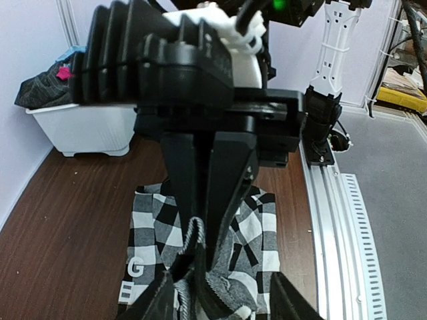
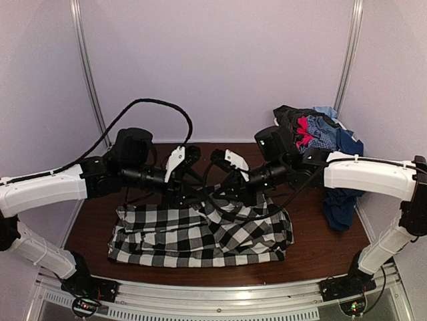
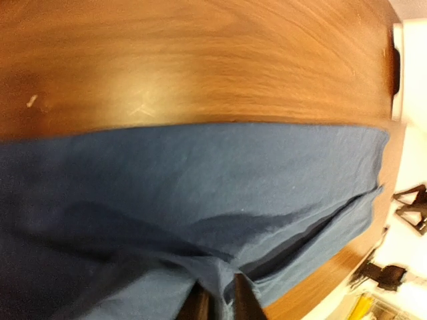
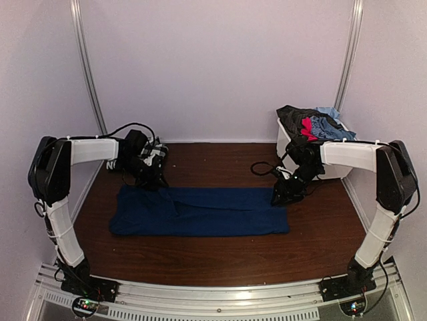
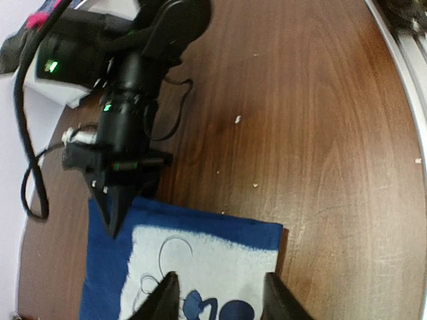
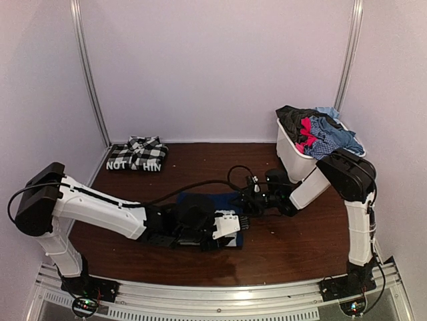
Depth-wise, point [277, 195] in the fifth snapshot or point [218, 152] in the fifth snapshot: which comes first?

point [277, 195] in the fifth snapshot

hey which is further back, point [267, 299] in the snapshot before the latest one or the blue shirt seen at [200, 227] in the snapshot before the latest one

the blue shirt seen at [200, 227] in the snapshot before the latest one

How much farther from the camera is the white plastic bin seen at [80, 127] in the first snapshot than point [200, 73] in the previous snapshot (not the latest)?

0.143 m

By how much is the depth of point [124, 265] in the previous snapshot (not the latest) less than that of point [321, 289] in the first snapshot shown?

0.091 m

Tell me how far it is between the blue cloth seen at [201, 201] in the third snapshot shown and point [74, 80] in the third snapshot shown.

0.109 m

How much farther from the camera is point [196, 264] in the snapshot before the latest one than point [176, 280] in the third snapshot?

0.034 m

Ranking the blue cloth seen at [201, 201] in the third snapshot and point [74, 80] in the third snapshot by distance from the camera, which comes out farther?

the blue cloth seen at [201, 201] in the third snapshot

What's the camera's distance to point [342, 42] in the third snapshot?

0.220 m

